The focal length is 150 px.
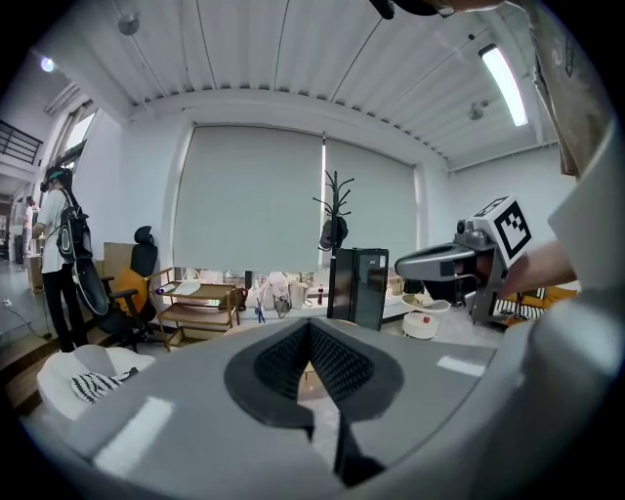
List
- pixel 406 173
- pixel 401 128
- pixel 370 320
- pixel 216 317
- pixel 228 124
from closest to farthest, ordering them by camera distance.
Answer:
pixel 216 317
pixel 370 320
pixel 228 124
pixel 401 128
pixel 406 173

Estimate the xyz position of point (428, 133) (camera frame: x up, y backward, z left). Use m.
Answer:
(1.893, -1.687, -1.958)

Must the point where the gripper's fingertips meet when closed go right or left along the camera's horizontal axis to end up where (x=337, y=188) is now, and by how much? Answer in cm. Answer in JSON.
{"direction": "right", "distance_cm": 24.4}

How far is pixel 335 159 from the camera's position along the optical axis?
6.097ft

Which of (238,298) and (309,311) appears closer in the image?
(238,298)

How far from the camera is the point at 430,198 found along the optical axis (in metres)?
2.106

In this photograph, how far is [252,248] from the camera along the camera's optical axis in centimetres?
162.7

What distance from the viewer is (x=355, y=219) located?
1.941 meters

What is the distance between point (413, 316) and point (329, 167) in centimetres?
231.7

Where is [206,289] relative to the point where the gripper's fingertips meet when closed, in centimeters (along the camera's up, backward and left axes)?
(-30.9, -97.2, 88.9)

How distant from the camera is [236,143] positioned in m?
1.529

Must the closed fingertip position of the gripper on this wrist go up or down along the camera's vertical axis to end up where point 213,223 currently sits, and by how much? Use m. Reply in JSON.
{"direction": "up", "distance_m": 0.327}

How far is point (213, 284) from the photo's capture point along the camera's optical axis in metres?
1.208

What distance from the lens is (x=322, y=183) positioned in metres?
1.823

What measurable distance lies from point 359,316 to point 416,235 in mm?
1946

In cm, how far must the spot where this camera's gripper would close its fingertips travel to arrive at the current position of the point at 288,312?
157.4

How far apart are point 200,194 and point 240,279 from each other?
122.9cm

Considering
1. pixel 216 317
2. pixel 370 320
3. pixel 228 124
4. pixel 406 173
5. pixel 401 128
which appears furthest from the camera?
pixel 406 173

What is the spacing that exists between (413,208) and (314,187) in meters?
1.843

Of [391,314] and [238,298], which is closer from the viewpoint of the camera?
[238,298]

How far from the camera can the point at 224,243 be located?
1.543 meters

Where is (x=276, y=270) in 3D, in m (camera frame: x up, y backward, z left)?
(-0.271, -1.702, 0.393)

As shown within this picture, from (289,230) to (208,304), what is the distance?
47.11 inches

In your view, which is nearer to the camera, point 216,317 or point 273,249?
point 216,317

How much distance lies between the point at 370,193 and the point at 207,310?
2461 mm

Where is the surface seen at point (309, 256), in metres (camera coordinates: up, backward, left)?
(-0.114, -1.799, 0.014)

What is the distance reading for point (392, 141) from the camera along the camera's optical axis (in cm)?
184.5
